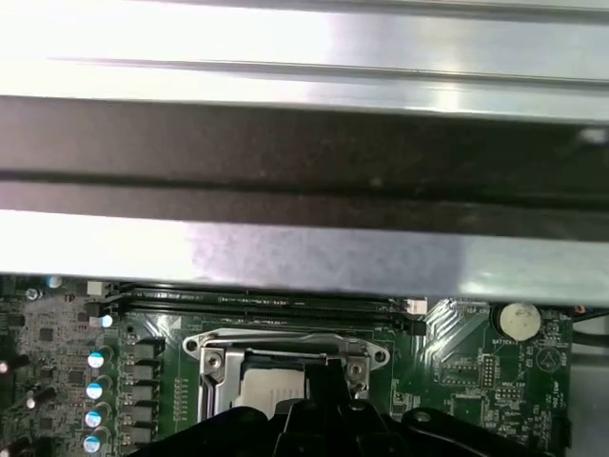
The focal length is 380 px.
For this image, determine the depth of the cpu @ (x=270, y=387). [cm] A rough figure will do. 18 cm
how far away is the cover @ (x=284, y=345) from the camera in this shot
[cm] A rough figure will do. 18 cm
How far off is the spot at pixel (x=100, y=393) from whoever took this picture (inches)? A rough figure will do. 7 in
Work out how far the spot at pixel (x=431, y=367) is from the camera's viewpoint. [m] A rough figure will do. 0.19 m
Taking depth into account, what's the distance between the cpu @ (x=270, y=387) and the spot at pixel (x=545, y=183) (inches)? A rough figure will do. 7 in
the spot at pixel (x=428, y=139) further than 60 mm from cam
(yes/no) No
